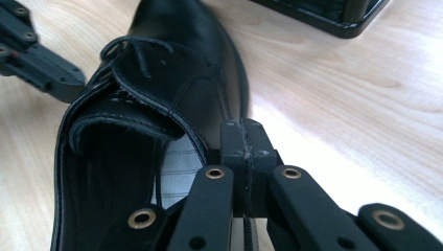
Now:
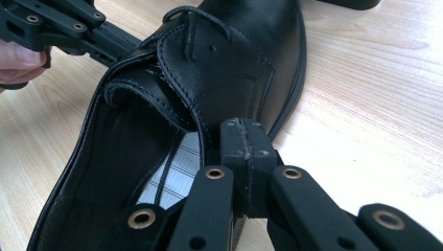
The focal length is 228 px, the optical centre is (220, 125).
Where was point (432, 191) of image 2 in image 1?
hidden
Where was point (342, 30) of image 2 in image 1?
[321, 58]
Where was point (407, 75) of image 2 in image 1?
[376, 114]
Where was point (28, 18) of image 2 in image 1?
out of view
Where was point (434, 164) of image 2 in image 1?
hidden
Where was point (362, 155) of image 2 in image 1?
hidden
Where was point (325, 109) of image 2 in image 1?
[291, 139]
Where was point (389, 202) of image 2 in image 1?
hidden
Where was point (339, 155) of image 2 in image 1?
hidden
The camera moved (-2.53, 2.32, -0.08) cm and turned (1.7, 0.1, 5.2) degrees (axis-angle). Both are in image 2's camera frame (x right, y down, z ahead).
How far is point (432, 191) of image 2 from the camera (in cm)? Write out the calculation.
Same point in image 1: hidden, so can't triangulate
Depth by eye ≈ 13.5 cm
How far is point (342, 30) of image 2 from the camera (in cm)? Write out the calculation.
Same point in image 1: (321, 58)
Lens distortion: small
With the camera's turn undone = (321, 58) rotated by (-1.7, -0.1, -5.2) degrees = (314, 57)
Disparity in x = 314 - 342 = -28 px
Pixels from centre = 314 - 220 = 94 px
Depth = (focal length · move right - pixels from centre · move ahead) / disparity = (228 · (-2.53) - 94 · (-0.08)) / (-28) = (-576.84 - (-7.52)) / (-28) = -569.32 / (-28) = 20.3 cm
